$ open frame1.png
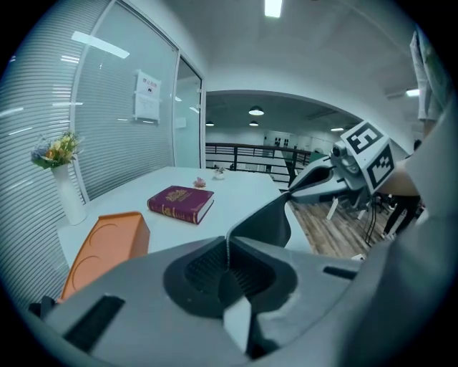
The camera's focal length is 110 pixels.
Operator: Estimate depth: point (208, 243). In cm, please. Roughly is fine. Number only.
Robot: 9
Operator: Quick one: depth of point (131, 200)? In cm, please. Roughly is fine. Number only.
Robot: 41
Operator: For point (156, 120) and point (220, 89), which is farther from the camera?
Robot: point (220, 89)
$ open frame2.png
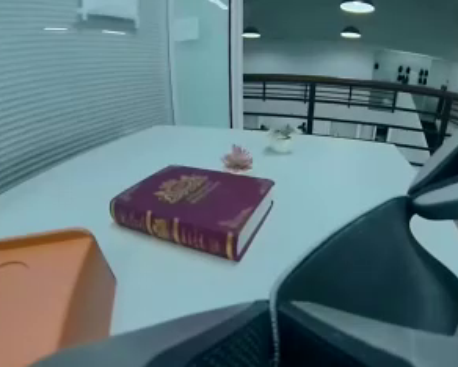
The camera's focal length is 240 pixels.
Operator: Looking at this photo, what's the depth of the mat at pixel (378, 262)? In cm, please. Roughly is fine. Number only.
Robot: 14
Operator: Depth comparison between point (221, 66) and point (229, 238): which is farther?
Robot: point (221, 66)
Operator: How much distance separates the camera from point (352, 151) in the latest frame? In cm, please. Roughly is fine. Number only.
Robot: 65
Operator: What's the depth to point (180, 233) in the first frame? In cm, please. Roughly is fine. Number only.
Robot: 28
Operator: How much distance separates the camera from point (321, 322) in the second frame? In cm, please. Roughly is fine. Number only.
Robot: 8
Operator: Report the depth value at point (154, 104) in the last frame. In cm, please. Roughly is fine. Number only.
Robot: 132
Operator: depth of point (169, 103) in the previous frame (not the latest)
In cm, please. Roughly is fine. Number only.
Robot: 108
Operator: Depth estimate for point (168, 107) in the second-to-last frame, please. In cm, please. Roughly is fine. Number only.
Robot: 108
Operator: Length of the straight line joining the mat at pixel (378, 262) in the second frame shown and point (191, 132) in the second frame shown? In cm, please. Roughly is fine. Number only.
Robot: 87
